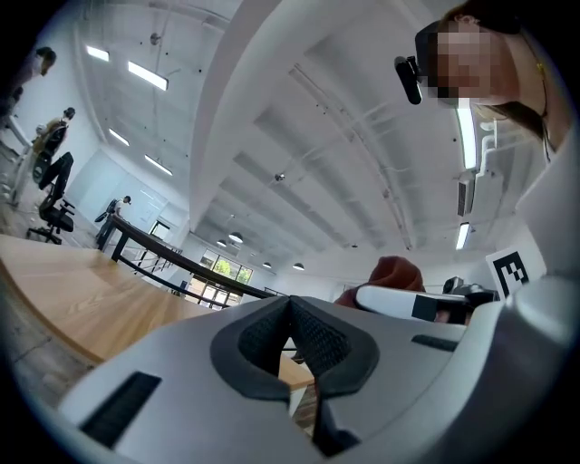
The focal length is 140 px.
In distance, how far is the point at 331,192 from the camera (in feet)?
11.197

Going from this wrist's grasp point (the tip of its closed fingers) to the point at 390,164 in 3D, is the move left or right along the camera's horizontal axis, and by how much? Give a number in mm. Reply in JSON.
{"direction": "right", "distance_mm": 1952}

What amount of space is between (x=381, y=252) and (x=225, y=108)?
634.1 cm

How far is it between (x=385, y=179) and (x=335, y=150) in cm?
122.4

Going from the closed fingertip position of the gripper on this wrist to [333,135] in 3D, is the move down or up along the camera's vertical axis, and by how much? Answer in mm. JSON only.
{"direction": "up", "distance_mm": 1830}

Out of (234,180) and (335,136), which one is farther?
(234,180)

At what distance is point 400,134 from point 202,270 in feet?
10.650

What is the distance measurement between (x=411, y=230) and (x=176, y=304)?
17.212ft

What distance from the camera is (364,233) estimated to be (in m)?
4.365

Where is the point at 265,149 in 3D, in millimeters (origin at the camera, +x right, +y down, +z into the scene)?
(-542, -1943, 3006)

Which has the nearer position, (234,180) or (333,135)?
(333,135)

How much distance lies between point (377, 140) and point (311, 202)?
2.494 metres

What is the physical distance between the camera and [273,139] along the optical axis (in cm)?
266.2

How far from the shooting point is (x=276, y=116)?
2.193 m

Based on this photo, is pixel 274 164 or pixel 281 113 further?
pixel 274 164

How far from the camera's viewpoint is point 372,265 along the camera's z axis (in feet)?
16.380

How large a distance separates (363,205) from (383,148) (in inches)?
68.68

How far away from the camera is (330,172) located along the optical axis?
2.989 meters

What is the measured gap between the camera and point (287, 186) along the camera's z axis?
12.586ft

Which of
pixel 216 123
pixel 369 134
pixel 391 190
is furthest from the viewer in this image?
pixel 391 190

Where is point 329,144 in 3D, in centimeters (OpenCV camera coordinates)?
(80.3, -169.7, 238.7)

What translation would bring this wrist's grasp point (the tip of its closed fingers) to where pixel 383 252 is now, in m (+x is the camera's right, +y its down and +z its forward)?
(3.873, 0.837, 4.809)

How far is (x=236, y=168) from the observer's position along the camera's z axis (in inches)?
149.36

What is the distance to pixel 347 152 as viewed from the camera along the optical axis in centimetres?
240.1

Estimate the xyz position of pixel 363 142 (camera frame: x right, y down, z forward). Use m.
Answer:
(1.334, -1.562, 2.014)

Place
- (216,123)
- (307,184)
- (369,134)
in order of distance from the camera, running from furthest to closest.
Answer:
(307,184) > (369,134) > (216,123)

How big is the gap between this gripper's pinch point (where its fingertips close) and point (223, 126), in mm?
2077
